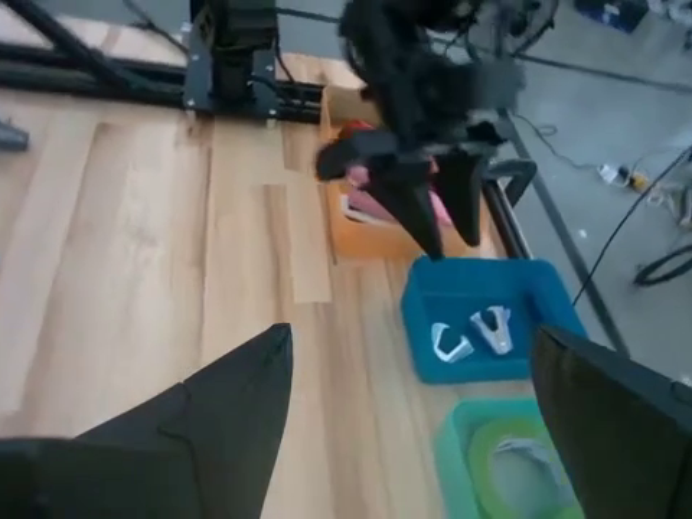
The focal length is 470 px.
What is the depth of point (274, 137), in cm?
65.8
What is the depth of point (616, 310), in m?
1.840
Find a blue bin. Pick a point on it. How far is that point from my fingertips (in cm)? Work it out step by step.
Where the fingertips would meet: pixel (417, 342), depth ≈ 10.9 cm
Blue bin: pixel (457, 286), depth ≈ 55.5 cm
Ahead = object depth - fingertip depth = 55.5 - 10.9 = 44.6 cm
Right of the fingertips ≈ 9.0 cm
Down from the fingertips ≈ 0.9 cm
Distance = sqrt(ahead^2 + right^2 + down^2) = sqrt(44.6^2 + 9.0^2 + 0.9^2) = 45.5 cm
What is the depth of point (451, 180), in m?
0.383
